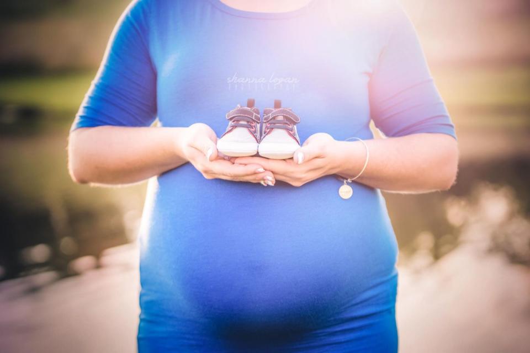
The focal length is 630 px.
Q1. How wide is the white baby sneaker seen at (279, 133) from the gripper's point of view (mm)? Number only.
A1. 52

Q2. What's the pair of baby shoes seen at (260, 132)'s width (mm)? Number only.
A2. 109

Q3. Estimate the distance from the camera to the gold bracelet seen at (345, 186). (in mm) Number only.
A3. 974

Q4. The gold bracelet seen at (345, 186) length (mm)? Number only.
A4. 92

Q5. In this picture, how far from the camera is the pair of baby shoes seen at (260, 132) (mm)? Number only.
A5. 937

